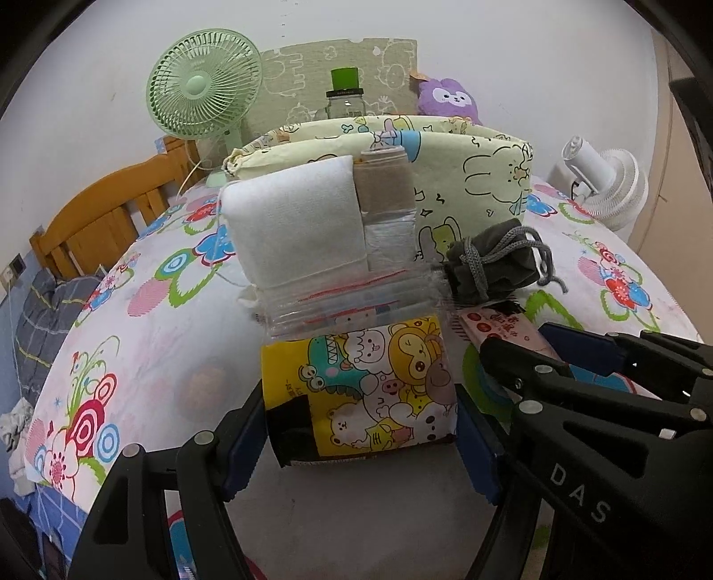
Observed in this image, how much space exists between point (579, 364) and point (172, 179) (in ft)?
2.681

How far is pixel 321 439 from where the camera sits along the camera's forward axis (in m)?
0.094

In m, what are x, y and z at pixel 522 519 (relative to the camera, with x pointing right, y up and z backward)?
(0.038, -0.048, -0.041)

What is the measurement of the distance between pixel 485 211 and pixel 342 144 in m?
0.099

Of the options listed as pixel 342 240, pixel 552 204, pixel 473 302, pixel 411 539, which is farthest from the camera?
pixel 552 204

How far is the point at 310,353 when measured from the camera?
10.1 centimetres

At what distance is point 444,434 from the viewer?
95 millimetres

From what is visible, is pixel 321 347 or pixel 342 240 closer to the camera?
pixel 321 347

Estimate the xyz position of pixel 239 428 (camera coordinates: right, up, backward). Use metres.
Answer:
(-0.039, -0.038, -0.077)

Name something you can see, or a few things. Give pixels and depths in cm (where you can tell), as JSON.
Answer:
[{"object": "wooden chair", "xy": [106, 209]}, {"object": "beige roll", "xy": [385, 191], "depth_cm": 13.2}, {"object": "yellow cartoon tissue pack", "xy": [361, 388], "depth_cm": 9.7}, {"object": "white towel", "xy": [296, 222], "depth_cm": 12.8}]

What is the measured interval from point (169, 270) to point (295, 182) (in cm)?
21.1

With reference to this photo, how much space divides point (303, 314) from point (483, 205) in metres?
0.130

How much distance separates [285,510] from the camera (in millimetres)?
92

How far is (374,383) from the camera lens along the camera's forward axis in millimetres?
98

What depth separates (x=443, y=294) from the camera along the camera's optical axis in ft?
0.527

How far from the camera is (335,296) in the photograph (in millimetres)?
144

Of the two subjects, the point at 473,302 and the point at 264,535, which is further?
the point at 473,302

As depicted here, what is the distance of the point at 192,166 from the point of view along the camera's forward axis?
517 mm
